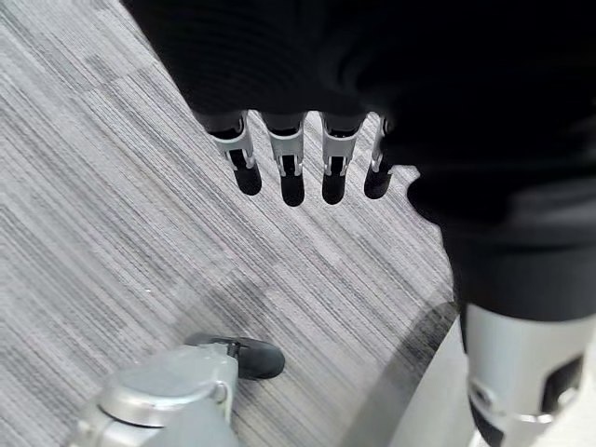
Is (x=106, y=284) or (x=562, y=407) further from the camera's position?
(x=106, y=284)

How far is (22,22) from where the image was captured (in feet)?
1.906

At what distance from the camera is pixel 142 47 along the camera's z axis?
0.630 metres

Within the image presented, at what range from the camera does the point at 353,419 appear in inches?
21.50

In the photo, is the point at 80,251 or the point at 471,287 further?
the point at 80,251

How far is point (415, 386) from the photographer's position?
58.8 cm

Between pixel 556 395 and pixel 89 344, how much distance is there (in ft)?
1.944

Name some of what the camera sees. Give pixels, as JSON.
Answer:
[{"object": "striped grey carpet", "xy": [111, 186]}]

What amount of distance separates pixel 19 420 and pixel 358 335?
1.843ft

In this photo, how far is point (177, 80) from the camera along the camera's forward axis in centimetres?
8.1

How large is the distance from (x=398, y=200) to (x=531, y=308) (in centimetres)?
65.9

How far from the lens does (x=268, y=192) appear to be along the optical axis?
0.616 m

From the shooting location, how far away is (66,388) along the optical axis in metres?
0.453

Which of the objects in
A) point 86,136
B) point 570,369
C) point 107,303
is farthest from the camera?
point 86,136

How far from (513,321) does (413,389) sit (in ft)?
2.022

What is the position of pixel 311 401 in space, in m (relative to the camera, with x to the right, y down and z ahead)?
(0.013, 0.297, 0.537)

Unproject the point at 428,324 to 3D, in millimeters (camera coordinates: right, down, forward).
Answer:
(267, 181, 627)

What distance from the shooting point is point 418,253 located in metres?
0.664
